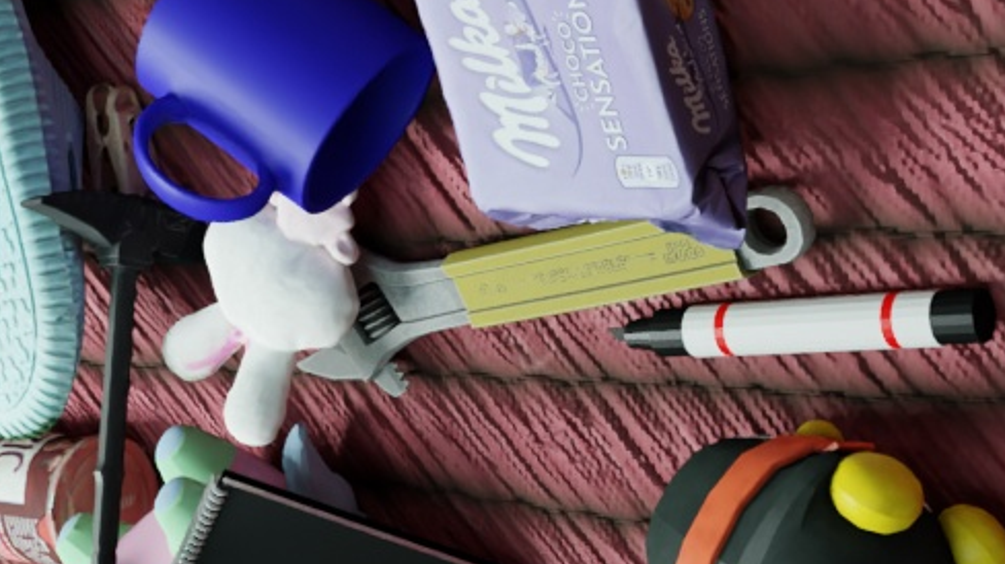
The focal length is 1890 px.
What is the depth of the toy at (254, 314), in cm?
78.1
